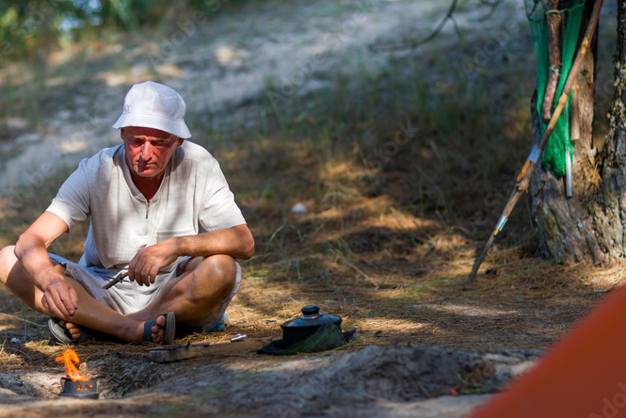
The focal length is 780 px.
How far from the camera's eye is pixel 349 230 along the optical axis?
5.10 metres

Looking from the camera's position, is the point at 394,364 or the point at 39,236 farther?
the point at 39,236

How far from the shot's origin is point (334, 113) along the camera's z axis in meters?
6.40

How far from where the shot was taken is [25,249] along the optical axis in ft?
10.1

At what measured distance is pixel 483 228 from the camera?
4933 millimetres

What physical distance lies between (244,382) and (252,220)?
2915 mm

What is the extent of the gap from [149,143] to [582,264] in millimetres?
2341

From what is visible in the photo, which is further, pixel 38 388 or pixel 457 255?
pixel 457 255

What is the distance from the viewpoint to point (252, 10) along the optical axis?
32.8 ft

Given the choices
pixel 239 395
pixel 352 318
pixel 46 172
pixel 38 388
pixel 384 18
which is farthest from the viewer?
pixel 384 18

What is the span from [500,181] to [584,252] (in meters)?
1.22

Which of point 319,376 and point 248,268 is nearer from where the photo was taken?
point 319,376

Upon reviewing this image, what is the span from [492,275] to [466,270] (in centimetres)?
19

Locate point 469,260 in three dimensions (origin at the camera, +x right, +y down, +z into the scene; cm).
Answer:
(89, 29, 455)

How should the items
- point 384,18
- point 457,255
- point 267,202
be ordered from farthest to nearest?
1. point 384,18
2. point 267,202
3. point 457,255

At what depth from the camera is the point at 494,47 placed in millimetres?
6963

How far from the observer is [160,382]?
2705 millimetres

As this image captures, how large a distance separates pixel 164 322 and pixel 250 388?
93 cm

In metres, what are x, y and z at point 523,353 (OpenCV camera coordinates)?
(0.68, 0.47, 2.60)

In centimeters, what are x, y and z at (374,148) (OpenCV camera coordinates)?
(45, -45, 587)

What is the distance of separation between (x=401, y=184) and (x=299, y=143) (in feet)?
3.29

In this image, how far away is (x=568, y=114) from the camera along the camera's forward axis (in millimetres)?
4073

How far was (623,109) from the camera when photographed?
13.1ft
